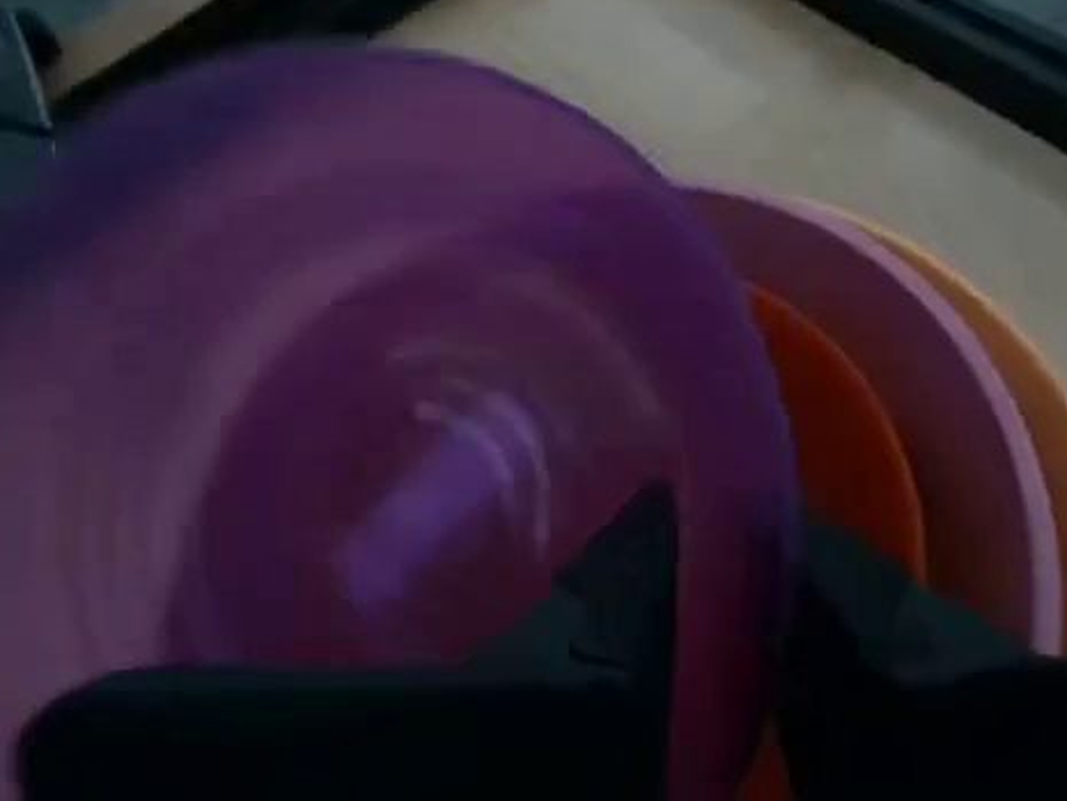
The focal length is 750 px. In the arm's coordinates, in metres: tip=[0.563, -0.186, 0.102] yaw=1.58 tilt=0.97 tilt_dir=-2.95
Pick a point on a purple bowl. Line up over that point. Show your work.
Purple bowl: pixel (398, 437)
Going straight down, the gripper lands at: (769, 671)
Gap right in the picture ≈ -0.057 m
Gap up in the picture ≈ 0.025 m
Picture right, in the arm's axes = (cos(yaw), sin(yaw)) = (cos(1.58), sin(1.58)) = (-0.009, 1.000)
Picture up, in the arm's axes = (-sin(yaw), cos(yaw)) = (-1.000, -0.009)
Move = gap right · picture right + gap up · picture up = -0.057 · (-0.009, 1.000) + 0.025 · (-1.000, -0.009) = (-0.024, -0.057) m
Goal = tip + move = (0.563, -0.186) + (-0.024, -0.057) = (0.539, -0.243) m
Distance to move = √((-0.024)² + (-0.057)²) = 0.062 m
Lined up before the move (within 0.02 m)? 0.062 ≥ 0.02, so no
